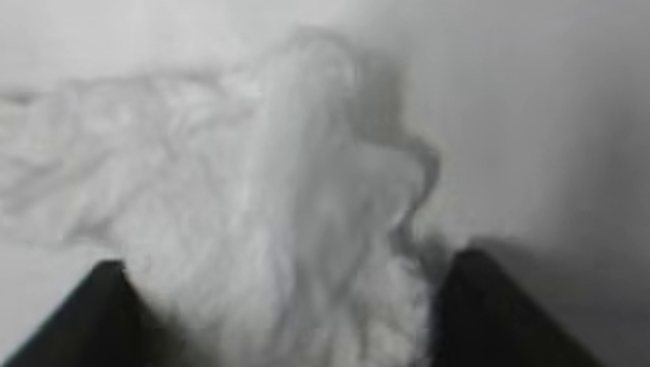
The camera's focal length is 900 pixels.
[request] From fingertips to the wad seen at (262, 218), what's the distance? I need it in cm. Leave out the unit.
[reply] 2.2
